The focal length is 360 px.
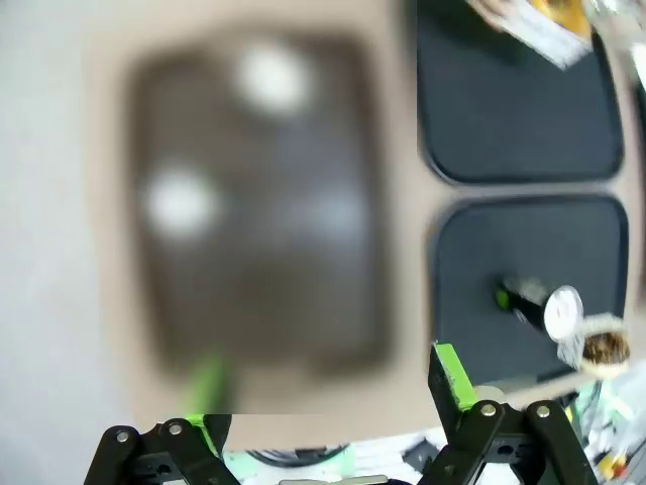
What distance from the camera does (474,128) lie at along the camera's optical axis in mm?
392

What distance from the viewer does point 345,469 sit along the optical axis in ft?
2.004

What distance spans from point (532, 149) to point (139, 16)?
1.720 ft

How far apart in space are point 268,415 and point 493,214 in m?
0.378

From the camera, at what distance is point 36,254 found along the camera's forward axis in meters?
0.381

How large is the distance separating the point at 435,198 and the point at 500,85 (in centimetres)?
17.3

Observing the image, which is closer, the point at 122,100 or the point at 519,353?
the point at 122,100

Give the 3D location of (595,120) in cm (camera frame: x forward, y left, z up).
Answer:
(39.9, -38.2, 20.2)

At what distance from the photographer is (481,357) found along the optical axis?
17.45 inches

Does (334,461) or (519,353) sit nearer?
(519,353)

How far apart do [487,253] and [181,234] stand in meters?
0.363

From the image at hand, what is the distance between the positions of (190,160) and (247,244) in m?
0.116

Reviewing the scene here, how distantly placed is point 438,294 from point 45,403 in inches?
24.37

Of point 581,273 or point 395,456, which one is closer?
point 581,273

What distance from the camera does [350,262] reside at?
0.408 metres

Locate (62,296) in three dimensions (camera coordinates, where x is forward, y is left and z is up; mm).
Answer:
(394, 357, -48)

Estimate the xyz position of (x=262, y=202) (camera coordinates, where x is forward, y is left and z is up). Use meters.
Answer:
(0.390, 0.073, 0.064)

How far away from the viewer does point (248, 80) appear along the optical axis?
365 millimetres

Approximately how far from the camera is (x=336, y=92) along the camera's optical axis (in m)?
0.375

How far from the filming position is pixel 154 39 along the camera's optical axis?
34.6cm

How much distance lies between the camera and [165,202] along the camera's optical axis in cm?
38.2
